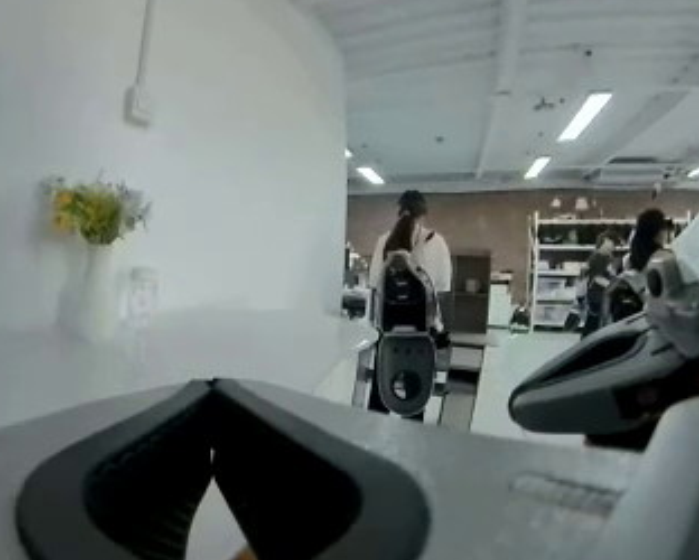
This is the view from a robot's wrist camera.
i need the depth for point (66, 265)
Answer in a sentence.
The camera is separated from point (66, 265) by 0.57 m.
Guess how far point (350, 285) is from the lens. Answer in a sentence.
Point (350, 285) lies at roughly 4.56 m from the camera.
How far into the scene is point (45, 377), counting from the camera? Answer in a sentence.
The range from the camera to point (45, 377) is 0.37 m.
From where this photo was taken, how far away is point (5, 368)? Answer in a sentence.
Point (5, 368) has a depth from the camera of 0.34 m.
